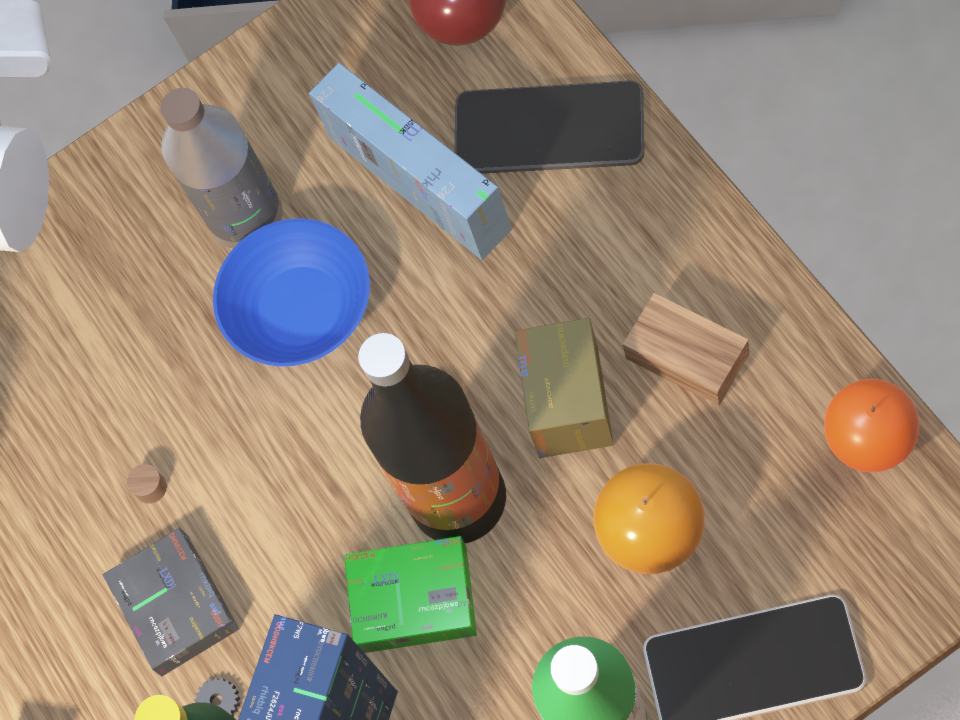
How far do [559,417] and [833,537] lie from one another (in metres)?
0.22

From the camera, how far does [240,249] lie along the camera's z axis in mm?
1659

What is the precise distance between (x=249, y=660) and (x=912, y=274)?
49.81 inches

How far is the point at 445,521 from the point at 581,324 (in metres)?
0.18

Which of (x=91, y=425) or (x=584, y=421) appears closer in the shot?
(x=584, y=421)

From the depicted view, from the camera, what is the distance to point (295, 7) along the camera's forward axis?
1.77 metres

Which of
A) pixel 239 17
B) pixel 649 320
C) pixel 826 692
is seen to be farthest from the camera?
pixel 239 17

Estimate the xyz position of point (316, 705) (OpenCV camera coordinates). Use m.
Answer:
(-0.108, 0.228, 1.358)

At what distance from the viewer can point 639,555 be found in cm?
148.7

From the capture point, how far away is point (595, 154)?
166.7 cm

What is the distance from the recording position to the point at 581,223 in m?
1.66

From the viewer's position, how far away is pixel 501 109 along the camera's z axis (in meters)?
1.70

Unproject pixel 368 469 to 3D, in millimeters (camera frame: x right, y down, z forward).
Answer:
(-87, 86, 1607)

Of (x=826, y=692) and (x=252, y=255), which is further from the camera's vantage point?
(x=252, y=255)

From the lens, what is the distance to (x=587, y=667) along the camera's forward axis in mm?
1337

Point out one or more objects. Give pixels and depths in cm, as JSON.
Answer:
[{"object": "bowl", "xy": [291, 292], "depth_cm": 166.8}, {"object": "phone", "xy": [756, 662], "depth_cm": 149.7}]

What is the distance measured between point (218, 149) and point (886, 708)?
118.6cm

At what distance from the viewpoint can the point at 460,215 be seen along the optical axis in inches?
62.60
